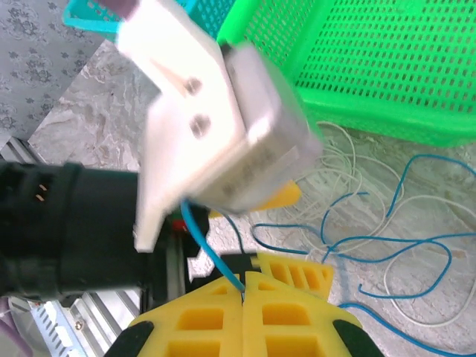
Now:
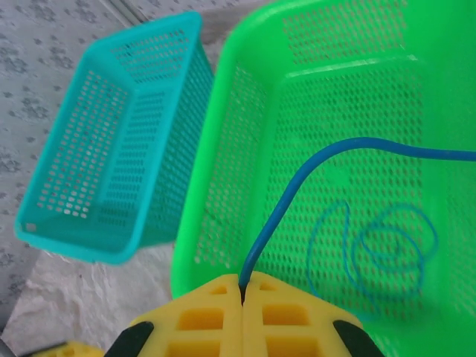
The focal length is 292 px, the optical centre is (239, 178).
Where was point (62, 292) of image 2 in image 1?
[91, 107]
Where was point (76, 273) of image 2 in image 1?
[109, 92]
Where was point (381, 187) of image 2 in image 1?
[458, 14]
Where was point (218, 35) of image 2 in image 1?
out of view
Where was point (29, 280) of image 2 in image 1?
[62, 97]
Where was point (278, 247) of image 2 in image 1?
[324, 68]
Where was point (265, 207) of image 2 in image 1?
[320, 34]
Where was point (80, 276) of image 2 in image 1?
[112, 94]
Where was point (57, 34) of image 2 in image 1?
out of view
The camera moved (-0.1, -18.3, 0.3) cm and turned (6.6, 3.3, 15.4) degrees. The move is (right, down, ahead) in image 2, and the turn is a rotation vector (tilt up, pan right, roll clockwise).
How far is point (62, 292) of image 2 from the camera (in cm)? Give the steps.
Same point in image 1: (91, 107)
Lens distortion: small
Without the rotation = (91, 107) rotated by (-6.6, -3.3, -15.4) degrees = (62, 184)
Disparity in y = 184 - 292 = -108 px
Pixels from centre = 184 - 178 = 6 px
Depth = (focal length * move down - pixels from centre * move ahead) / disparity = (292 * (-18.3) - 6 * 0.3) / (-108) = (-5343.6 - 1.8) / (-108) = -5345.4 / (-108) = 49.5 cm
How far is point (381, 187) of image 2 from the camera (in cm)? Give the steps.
Same point in image 1: (458, 14)
Lens distortion: small
Without the rotation = (458, 14) rotated by (-6.6, -3.3, -15.4) degrees = (379, 16)
Disparity in y = 16 - 187 = -171 px
Pixels from centre = 16 - 178 = -162 px
Depth = (focal length * move down - pixels from centre * move ahead) / disparity = (292 * (-18.3) - (-162) * 0.3) / (-171) = (-5343.6 - (-48.6)) / (-171) = -5295 / (-171) = 31.0 cm
